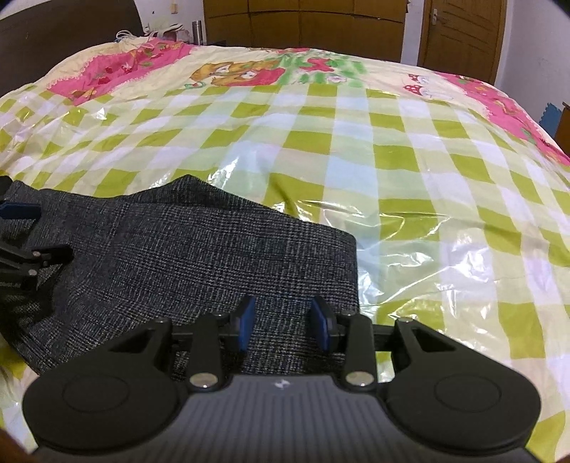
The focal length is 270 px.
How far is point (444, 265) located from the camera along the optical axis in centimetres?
19.1

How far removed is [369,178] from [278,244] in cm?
13.9

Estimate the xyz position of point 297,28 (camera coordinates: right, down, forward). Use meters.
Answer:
(0.124, -1.710, 1.644)

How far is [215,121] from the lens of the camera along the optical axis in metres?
0.369

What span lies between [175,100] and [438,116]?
0.511 metres

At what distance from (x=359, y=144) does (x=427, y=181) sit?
0.336ft

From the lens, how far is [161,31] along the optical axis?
1.108 m

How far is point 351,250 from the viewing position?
0.654ft

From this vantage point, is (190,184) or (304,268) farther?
(190,184)

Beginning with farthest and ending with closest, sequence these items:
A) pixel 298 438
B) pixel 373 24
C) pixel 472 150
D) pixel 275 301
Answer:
pixel 373 24
pixel 472 150
pixel 275 301
pixel 298 438

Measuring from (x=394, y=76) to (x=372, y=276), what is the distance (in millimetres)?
639

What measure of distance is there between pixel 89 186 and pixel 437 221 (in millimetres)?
404

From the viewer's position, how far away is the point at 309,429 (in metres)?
0.041

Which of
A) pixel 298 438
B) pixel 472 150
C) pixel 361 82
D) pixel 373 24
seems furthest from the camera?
pixel 373 24

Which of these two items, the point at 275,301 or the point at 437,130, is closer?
the point at 275,301

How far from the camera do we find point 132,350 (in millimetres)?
67

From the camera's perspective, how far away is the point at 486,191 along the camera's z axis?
24.2 cm

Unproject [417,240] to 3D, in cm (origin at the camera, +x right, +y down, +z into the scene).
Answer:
(11.8, 0.1, 20.8)

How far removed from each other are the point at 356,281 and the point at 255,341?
0.272 ft

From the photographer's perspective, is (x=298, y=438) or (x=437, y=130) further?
(x=437, y=130)

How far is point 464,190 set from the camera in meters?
0.243

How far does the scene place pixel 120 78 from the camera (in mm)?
649

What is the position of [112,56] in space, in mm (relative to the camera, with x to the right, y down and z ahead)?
(-651, -701, 674)
